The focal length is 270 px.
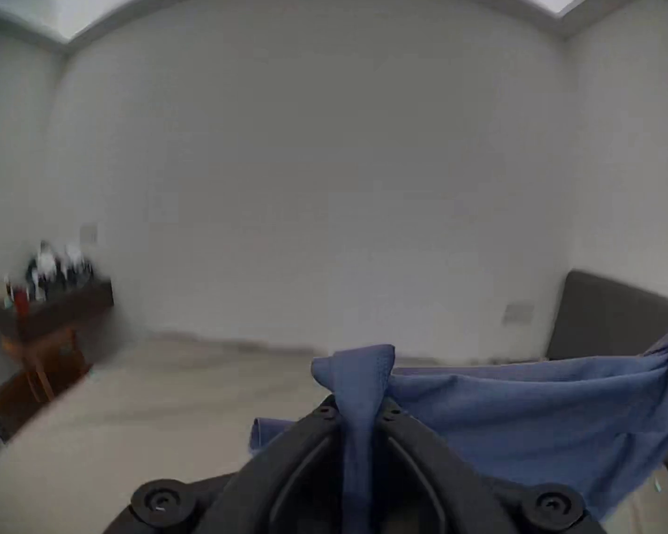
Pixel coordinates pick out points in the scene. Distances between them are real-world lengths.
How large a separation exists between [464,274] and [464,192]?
1.107 feet

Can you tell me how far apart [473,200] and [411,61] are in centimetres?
64.5

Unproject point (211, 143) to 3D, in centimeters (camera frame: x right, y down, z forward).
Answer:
(-50.8, -51.1, 96.2)

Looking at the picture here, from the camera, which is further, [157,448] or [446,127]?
[446,127]

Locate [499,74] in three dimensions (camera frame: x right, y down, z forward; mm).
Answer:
(712, -890, 839)

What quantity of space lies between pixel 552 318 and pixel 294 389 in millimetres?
1249

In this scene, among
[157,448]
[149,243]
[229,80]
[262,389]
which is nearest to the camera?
[157,448]

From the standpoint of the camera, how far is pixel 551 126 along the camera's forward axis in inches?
33.70

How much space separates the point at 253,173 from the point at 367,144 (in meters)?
0.450

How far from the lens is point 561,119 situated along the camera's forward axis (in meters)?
0.840

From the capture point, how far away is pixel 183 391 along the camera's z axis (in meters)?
0.721

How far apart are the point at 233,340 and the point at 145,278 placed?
532mm

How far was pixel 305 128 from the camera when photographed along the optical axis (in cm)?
94.1

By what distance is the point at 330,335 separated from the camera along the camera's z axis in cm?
107.7

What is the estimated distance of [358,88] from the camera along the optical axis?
35.55 inches

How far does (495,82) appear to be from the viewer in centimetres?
85.0

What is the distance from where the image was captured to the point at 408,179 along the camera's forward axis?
0.956 metres

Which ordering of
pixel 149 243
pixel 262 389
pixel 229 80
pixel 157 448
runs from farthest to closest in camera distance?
pixel 149 243 → pixel 229 80 → pixel 262 389 → pixel 157 448

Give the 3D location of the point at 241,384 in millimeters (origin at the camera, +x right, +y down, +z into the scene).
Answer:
(-322, 392, 813)

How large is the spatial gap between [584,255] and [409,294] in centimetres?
97.5

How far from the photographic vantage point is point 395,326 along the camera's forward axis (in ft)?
3.472

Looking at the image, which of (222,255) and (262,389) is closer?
(262,389)
